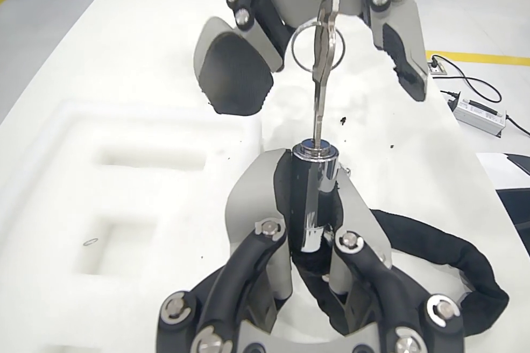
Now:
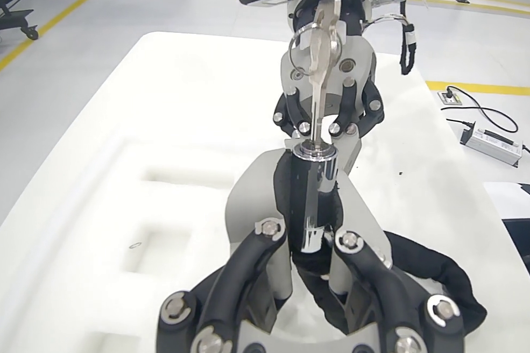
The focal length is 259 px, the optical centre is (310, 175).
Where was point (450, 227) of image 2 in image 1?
[445, 203]
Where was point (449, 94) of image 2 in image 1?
[434, 63]
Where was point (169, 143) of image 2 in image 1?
[127, 119]
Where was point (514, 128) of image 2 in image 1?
[497, 98]
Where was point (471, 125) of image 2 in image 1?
[456, 95]
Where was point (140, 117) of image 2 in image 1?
[94, 90]
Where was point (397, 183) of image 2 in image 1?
[389, 156]
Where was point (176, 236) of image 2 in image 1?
[141, 227]
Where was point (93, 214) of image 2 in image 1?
[40, 207]
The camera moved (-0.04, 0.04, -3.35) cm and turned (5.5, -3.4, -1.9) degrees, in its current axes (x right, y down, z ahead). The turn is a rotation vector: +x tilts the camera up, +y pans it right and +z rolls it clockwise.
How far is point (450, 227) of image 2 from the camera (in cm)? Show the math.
Same point in image 1: (445, 203)
Lens distortion: small
With the camera's turn undone = (445, 203) rotated by (-5.5, 3.4, 1.9) degrees = (466, 235)
Shift in x = 466 - 450 = 16 px
Pixels from centre = 466 - 310 = 156 px
Depth = (focal length · move right - pixels from centre · move ahead) / shift = (259 · (-0.04) - 156 · (-3.35)) / 16 = (-10.36 - (-522.6)) / 16 = 512.24 / 16 = 32.0 cm
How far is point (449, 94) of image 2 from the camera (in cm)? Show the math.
Same point in image 1: (434, 63)
Lens distortion: small
With the camera's turn undone = (434, 63) rotated by (-5.5, 3.4, 1.9) degrees = (452, 93)
Shift in x = 452 - 449 = 3 px, too small to triangulate
Depth by eye ≈ 159.0 cm
